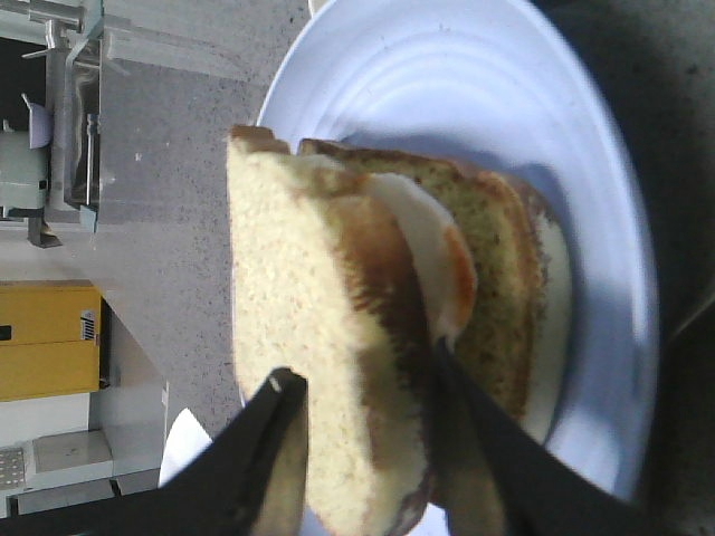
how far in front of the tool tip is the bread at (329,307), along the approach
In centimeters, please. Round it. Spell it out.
two centimetres

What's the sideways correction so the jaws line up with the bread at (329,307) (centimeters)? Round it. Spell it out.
one centimetre left

